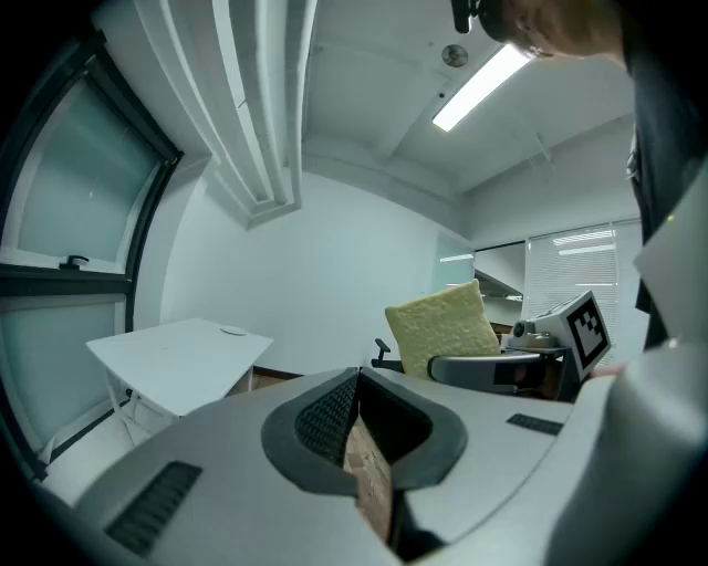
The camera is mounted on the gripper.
**camera distance: the surface at (315,371) less than the surface at (224,378)?**
No

**Estimate the extra distance from the camera to the surface at (220,321) compared with the bread at (443,327).**
Roughly 1.28 m

**Pick the farther one: the surface at (340,160) or the surface at (240,263).**
The surface at (340,160)

**How far off is the surface at (422,133) from whoever took this picture?**
Roughly 1.68 m

**Quick one: depth of the surface at (228,346)?**
Roughly 0.70 m

